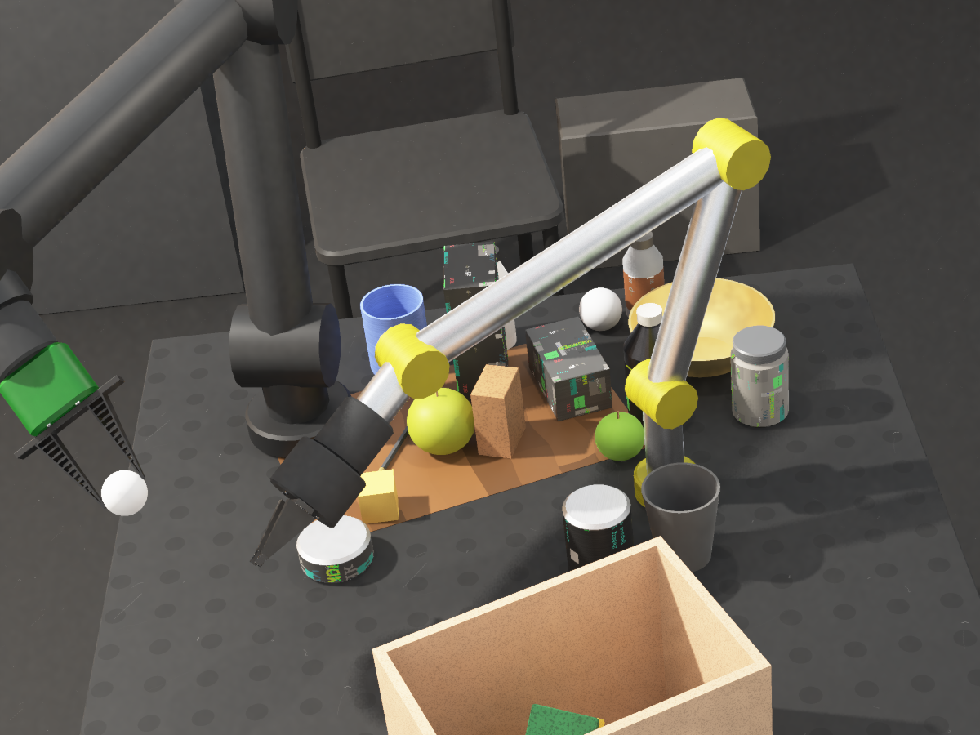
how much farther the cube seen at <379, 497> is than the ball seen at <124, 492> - 0.43 metres.
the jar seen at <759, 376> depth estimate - 2.20 metres.
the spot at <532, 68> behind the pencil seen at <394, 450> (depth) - 2.41 metres.
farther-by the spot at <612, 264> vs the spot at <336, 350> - 1.61 metres.
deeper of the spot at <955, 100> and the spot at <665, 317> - The spot at <955, 100>.
